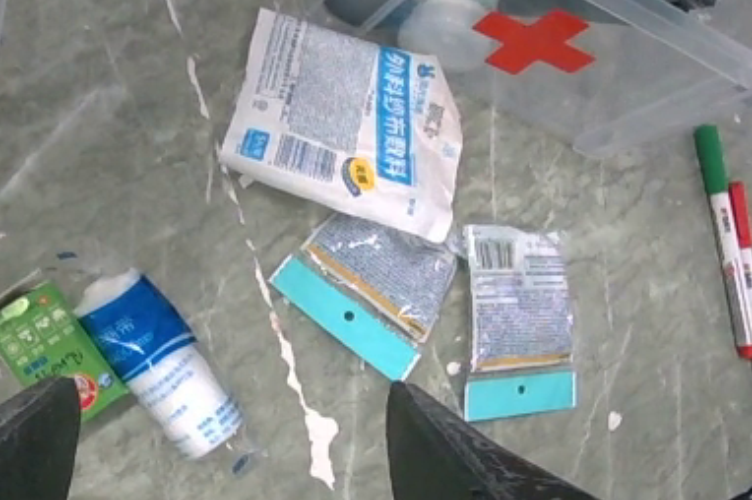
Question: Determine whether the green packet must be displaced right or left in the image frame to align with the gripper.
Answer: right

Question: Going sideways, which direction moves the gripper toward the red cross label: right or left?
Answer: right

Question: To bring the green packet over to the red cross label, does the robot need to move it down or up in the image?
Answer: up

